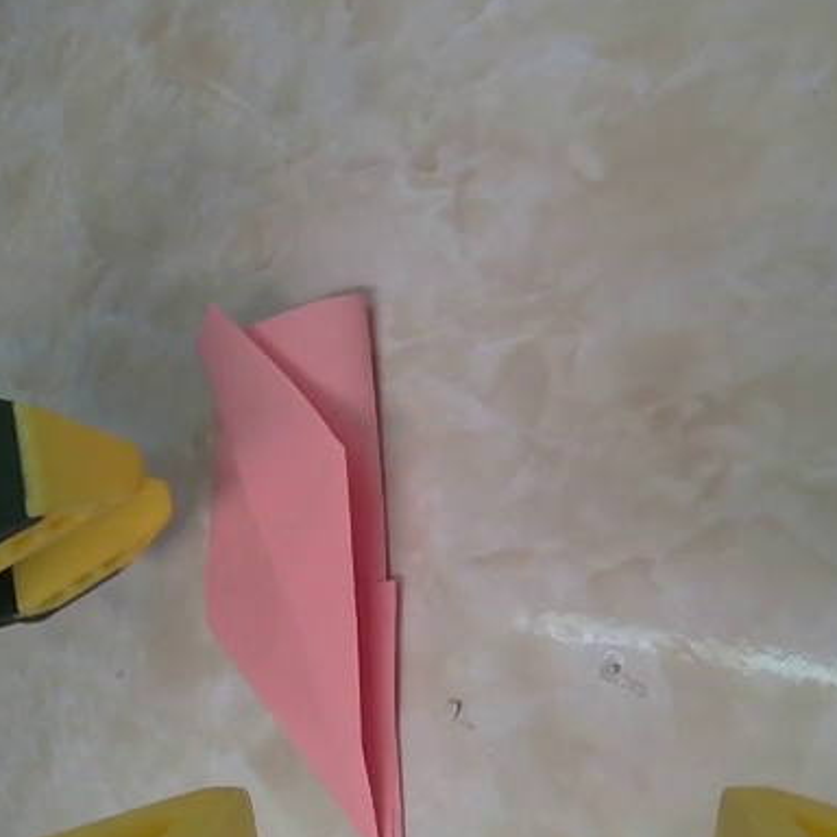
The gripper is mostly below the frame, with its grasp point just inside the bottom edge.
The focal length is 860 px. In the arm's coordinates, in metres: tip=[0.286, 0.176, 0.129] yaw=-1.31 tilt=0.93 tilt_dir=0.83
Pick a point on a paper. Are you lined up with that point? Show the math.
Paper: at (299, 587)
Where the gripper would land if it went straight down: (804, 790)
Gap right in the picture ≈ -0.161 m
Gap up in the picture ≈ 0.064 m
Picture right, in the arm's axes = (cos(yaw), sin(yaw)) = (cos(-1.31), sin(-1.31)) = (0.258, -0.966)
Picture up, in the arm's axes = (-sin(yaw), cos(yaw)) = (0.966, 0.258)
Move = gap right × picture right + gap up × picture up = -0.161 × (0.258, -0.966) + 0.064 × (0.966, 0.258) = (0.020, 0.172) m
Goal = tip + move = (0.286, 0.176) + (0.020, 0.172) = (0.306, 0.348) m
Distance to move = √(0.020² + 0.172²) = 0.173 m
Lined up (within 0.02 m)? 0.173 ≥ 0.02, so no
